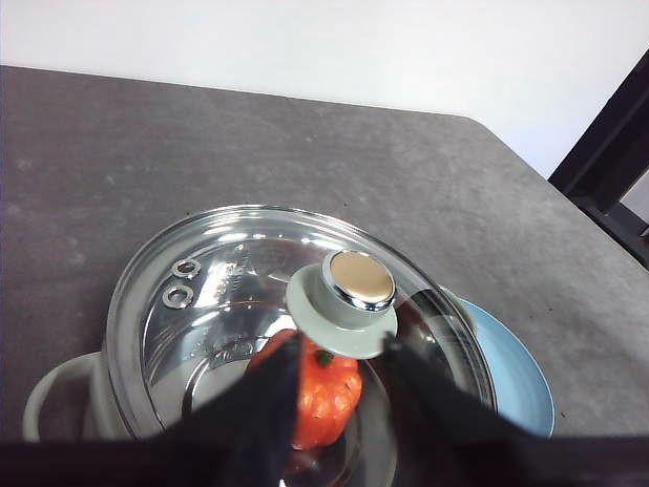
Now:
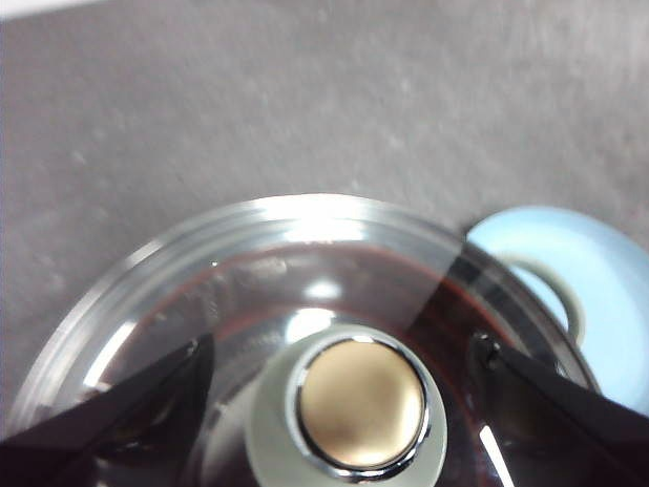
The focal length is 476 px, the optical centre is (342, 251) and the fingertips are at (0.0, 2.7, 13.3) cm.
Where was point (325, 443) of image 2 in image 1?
[344, 286]
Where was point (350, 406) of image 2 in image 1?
[356, 276]
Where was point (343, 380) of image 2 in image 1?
[352, 265]
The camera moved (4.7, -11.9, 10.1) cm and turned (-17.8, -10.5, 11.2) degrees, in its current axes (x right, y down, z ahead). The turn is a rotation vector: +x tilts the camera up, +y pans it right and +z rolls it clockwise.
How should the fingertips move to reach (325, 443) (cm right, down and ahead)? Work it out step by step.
In image 1: (344, 286)
Lens distortion: small
Without the rotation = (344, 286) rotated by (17.8, 10.5, -11.2) degrees = (426, 126)
Disparity in y = 126 − 443 = -317 px
Pixels from centre = 126 − 251 = -125 px
Depth = (focal length × move down − pixels from centre × move ahead) / disparity = (476 × (-11.9) − (-125) × 10.1) / (-317) = (-5664.4 − (-1262.5)) / (-317) = -4401.9 / (-317) = 13.9 cm
Right of the camera = (x − centre x) × depth / focal length = (325 − 342) × 13.9 / 476 = -0.5 cm
Down from the camera = (y − centre y) × depth / focal length = (443 − 251) × 13.9 / 476 = 5.6 cm
From the fingertips = (right, down, depth) − fingertips = (-0.5, 5.6, 13.9) − (0.0, 2.7, 13.3) = (-0.5, 2.9, 0.6) cm
Would closing now pinch that exact spot? no
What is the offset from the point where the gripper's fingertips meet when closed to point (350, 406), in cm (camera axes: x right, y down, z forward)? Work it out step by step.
In image 1: (356, 276)
Lens distortion: small
Without the rotation = (356, 276) rotated by (17.8, 10.5, -11.2) degrees = (437, 112)
Disparity in y = 112 − 406 = -294 px
Pixels from centre = 112 − 251 = -139 px
Depth = (focal length × move down − pixels from centre × move ahead) / disparity = (476 × (-11.9) − (-139) × 10.1) / (-294) = (-5664.4 − (-1403.9)) / (-294) = -4260.5 / (-294) = 14.5 cm
Right of the camera = (x − centre x) × depth / focal length = (350 − 342) × 14.5 / 476 = 0.2 cm
Down from the camera = (y − centre y) × depth / focal length = (406 − 251) × 14.5 / 476 = 4.7 cm
From the fingertips = (right, down, depth) − fingertips = (0.2, 4.7, 14.5) − (0.0, 2.7, 13.3) = (0.2, 2.0, 1.2) cm
Would closing now pinch that exact spot? no
